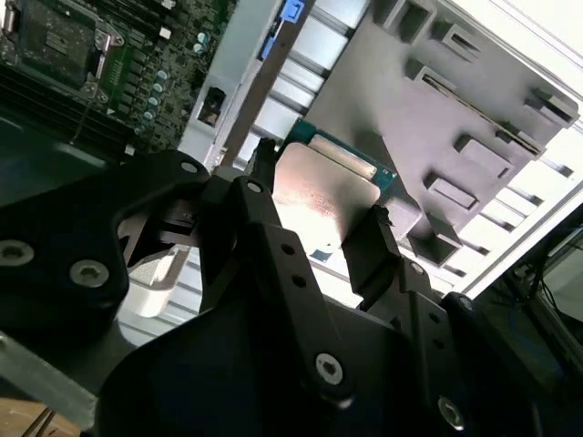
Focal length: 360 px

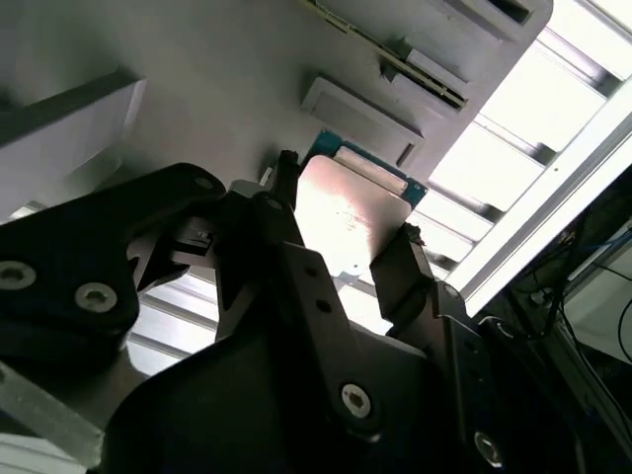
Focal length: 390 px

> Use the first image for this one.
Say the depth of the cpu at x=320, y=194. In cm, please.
14.1
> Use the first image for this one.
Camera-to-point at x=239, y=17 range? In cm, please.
16.2
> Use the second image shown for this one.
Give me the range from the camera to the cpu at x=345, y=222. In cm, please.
14.4
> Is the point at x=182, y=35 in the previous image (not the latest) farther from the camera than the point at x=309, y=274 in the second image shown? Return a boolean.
true
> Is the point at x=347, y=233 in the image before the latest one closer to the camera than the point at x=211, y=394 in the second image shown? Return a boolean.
false
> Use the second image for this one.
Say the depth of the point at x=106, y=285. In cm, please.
6.6
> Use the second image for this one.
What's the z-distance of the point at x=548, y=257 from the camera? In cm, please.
111.0
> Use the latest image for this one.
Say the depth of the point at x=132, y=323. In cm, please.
6.4
